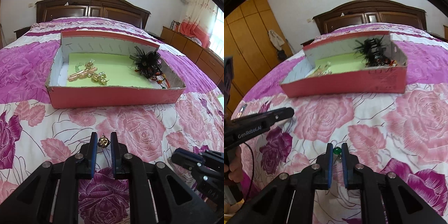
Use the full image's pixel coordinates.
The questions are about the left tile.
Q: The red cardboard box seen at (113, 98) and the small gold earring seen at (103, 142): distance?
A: About 2.6 in.
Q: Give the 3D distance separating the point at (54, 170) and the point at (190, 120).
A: About 10.8 in.
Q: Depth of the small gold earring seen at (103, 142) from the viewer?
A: About 4.9 in.
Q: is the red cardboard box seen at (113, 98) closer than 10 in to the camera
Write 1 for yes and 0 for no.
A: 1
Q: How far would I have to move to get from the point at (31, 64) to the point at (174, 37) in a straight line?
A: About 91.5 in.
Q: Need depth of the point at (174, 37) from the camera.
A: About 56.0 in.
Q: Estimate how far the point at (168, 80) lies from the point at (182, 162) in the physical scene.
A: About 8.6 in.
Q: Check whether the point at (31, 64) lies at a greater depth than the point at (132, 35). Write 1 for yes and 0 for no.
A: 0
